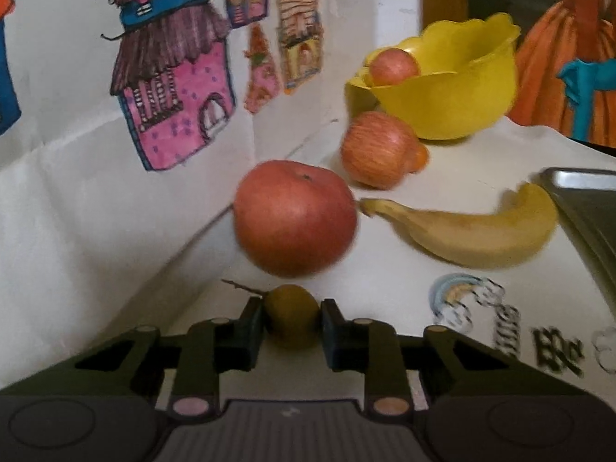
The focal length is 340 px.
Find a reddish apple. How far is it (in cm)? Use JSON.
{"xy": [294, 211], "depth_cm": 17.3}
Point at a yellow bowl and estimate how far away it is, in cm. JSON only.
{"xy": [463, 90], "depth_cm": 27.9}
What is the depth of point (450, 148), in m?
0.353
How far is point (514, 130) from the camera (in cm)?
40.9
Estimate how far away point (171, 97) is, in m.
0.143
